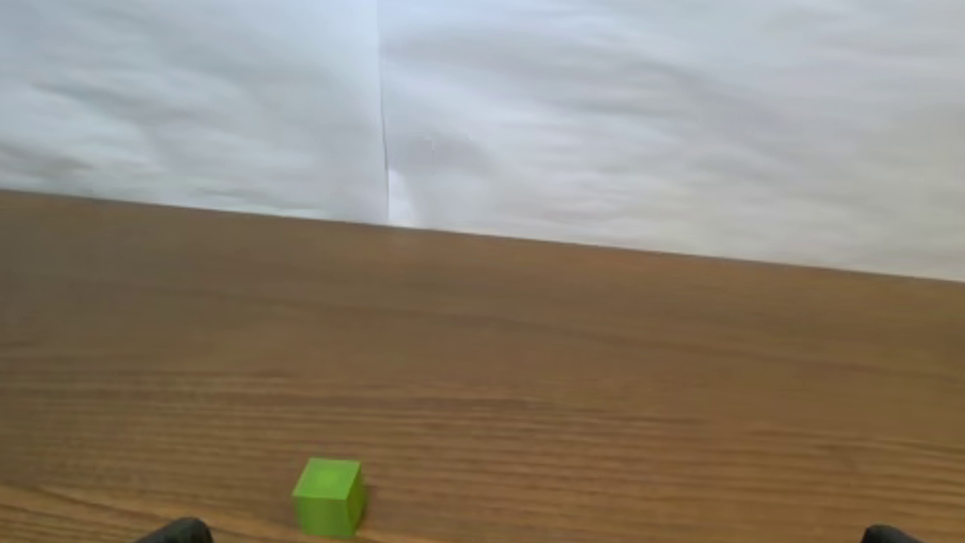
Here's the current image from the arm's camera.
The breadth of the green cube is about three centimetres.
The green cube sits thirty centimetres from the camera.
